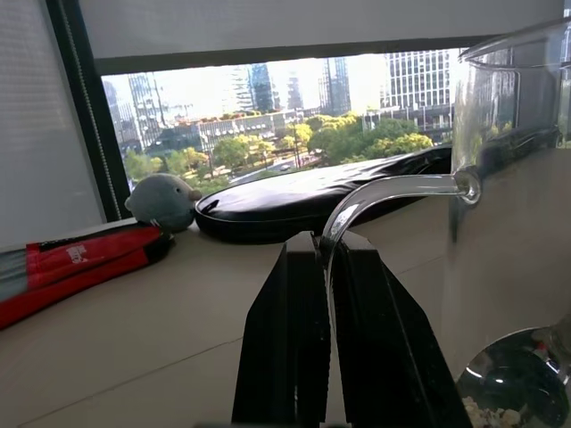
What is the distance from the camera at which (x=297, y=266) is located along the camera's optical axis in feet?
0.245

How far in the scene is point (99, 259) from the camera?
0.322 metres

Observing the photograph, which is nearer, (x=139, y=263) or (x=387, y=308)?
(x=387, y=308)

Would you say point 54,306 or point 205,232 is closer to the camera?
point 54,306

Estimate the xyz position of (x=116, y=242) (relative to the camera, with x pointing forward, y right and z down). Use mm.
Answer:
(347, -173, 28)

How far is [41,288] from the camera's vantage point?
11.26 inches

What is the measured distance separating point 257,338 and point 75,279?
30.4 cm

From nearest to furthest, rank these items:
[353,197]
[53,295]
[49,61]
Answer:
[353,197]
[53,295]
[49,61]

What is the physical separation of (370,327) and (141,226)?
0.380m

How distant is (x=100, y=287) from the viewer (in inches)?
12.61

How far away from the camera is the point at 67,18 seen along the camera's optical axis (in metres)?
0.612

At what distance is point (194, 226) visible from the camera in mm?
471

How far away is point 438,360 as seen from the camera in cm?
6.0

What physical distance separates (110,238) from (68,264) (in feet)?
0.163

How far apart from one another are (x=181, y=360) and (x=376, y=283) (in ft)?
0.517

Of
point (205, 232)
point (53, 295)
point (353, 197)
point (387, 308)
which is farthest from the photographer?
point (205, 232)

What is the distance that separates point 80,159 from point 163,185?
381mm

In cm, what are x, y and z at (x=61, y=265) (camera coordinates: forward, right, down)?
(31.3, -20.8, 4.7)

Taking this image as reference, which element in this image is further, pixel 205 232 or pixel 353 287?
pixel 205 232

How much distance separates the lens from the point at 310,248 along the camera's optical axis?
0.267 feet

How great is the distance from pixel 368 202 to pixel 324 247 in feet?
0.054

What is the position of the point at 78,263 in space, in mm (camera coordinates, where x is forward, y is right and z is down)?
(316, -193, 45)

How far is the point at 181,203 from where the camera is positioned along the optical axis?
0.428 meters
